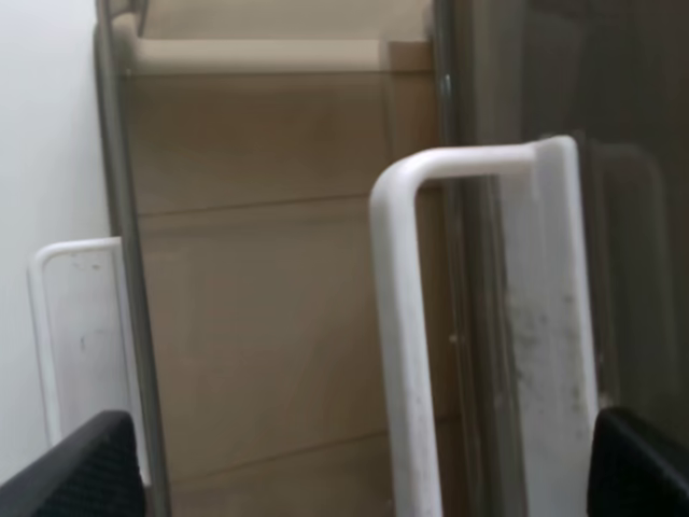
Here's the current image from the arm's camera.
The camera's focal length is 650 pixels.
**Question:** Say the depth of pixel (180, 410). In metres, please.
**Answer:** 0.338m

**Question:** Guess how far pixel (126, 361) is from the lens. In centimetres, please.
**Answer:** 34.4cm

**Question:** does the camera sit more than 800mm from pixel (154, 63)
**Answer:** no

